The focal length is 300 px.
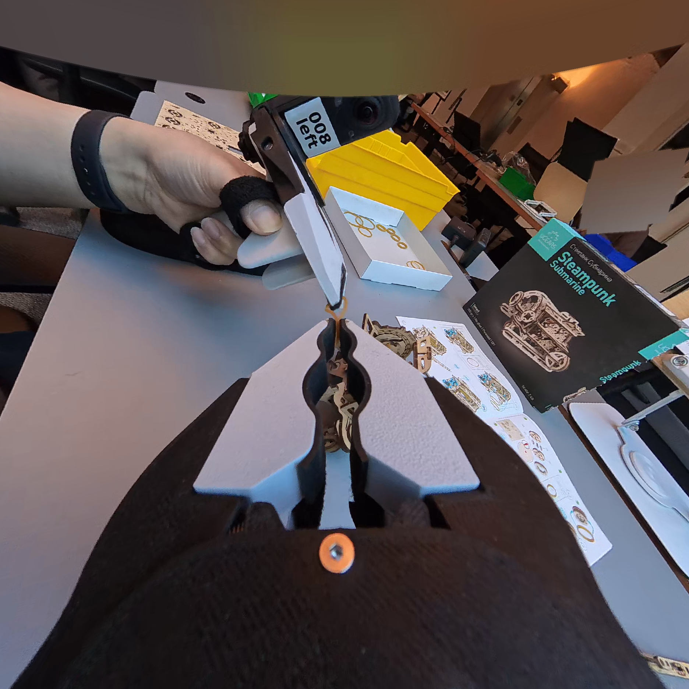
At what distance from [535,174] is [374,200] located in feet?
9.307

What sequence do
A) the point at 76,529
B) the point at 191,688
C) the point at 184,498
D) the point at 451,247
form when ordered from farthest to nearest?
the point at 451,247 > the point at 76,529 > the point at 184,498 > the point at 191,688

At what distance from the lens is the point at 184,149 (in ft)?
0.627

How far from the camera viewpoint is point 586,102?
4438 millimetres

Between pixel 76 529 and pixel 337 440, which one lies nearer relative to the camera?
pixel 76 529

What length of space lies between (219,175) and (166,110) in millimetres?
412

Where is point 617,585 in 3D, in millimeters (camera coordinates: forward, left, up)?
(280, -258, -228)

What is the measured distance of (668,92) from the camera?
3516 mm

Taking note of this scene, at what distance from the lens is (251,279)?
12.36 inches

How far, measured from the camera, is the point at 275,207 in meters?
0.183

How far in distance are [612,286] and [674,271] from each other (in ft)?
14.109

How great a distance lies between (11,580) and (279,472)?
162 mm

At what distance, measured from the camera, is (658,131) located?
11.739 feet

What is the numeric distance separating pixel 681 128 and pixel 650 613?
5.434m

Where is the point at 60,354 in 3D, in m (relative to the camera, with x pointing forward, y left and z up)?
(0.190, 0.183, -0.007)

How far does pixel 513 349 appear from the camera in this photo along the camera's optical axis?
43.1 centimetres

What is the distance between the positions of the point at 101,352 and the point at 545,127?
6.759m

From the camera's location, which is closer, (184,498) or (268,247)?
(184,498)

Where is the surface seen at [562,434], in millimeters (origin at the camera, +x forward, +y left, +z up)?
(401, -293, -121)

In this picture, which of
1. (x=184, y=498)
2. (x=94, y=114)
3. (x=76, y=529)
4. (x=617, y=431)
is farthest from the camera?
(x=617, y=431)

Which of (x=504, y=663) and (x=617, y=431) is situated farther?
(x=617, y=431)

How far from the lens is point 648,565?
1.041ft

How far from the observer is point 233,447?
7.3 cm
